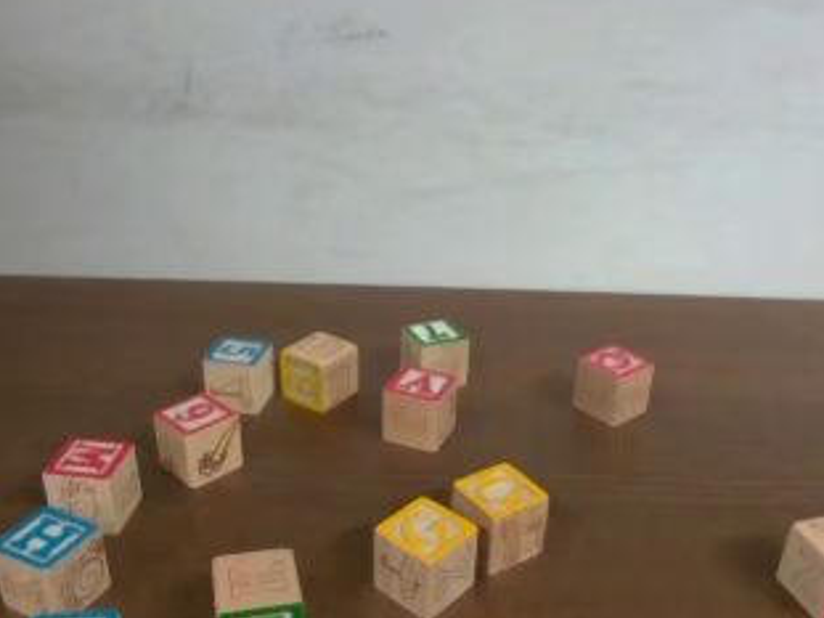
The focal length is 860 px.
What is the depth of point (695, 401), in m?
0.494
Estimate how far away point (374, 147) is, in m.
0.574
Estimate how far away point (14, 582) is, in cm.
32.3
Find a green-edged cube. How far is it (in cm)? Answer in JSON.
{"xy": [258, 590], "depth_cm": 30.6}
